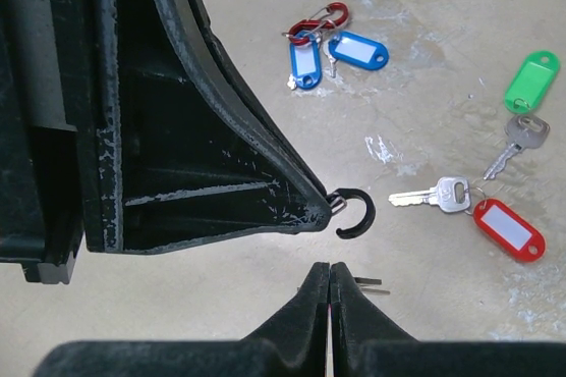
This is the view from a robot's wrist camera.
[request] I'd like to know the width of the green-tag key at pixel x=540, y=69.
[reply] 21 millimeters
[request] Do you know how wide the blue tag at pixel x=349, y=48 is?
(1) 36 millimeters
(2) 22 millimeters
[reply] 2
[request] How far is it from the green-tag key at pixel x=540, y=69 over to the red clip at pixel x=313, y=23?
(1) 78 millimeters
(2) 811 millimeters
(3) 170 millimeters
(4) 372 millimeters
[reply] 3
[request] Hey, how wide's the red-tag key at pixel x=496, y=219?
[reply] 22 millimeters
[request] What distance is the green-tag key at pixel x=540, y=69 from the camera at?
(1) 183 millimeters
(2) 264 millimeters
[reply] 2
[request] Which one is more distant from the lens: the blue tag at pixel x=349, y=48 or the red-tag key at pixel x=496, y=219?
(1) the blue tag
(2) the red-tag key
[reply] 1
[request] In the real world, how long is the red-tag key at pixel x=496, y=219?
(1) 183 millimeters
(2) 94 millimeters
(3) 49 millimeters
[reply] 3
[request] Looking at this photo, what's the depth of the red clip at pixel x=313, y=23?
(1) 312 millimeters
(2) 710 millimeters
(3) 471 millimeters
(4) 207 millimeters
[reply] 1
